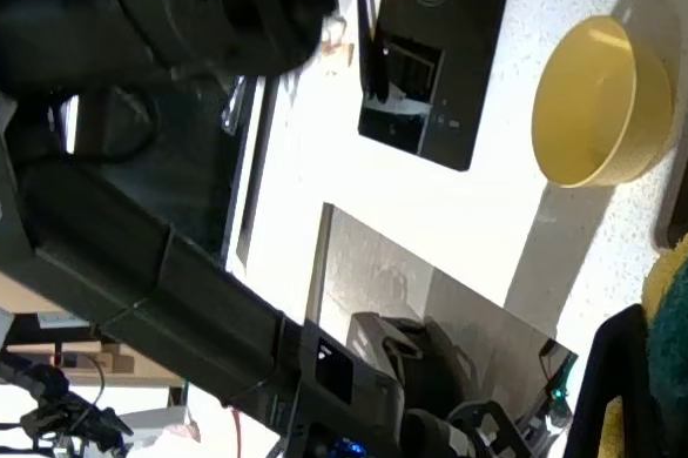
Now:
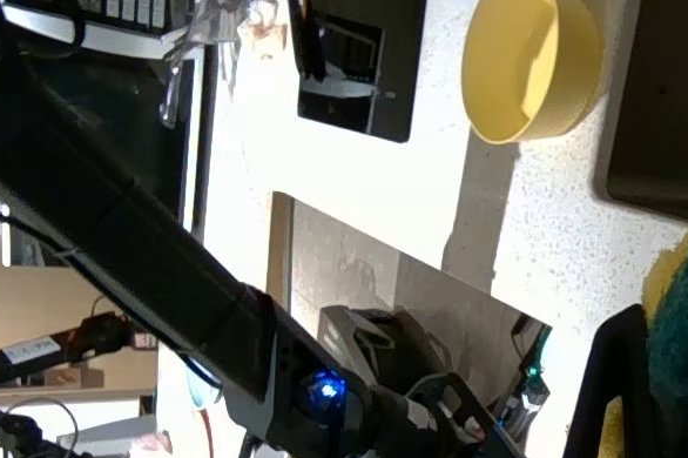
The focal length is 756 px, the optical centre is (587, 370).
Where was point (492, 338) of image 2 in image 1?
[519, 358]
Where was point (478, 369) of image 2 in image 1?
[503, 386]
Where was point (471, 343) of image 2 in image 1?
[498, 360]
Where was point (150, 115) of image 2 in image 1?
[212, 118]
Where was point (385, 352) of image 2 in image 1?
[412, 362]
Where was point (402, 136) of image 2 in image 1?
[461, 164]
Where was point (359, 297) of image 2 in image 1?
[390, 305]
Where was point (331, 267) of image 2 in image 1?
[364, 272]
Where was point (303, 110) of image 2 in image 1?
[363, 129]
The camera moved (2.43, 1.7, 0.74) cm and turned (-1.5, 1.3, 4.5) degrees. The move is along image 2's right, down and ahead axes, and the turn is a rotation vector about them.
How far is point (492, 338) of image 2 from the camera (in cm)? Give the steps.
In image 1: (519, 358)
Lens distortion: small
With the camera's turn undone = (519, 358) rotated by (1.5, -1.3, -4.5) degrees = (500, 344)
Shift in x = 500 - 492 = 8 px, too small to triangulate
Estimated depth ~ 212.2 cm
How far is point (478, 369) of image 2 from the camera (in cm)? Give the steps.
In image 1: (503, 386)
Lens distortion: small
With the camera's turn undone = (503, 386) rotated by (1.5, -1.3, -4.5) degrees = (486, 373)
Shift in x = 486 - 478 = 8 px, too small to triangulate
Estimated depth ~ 216.1 cm
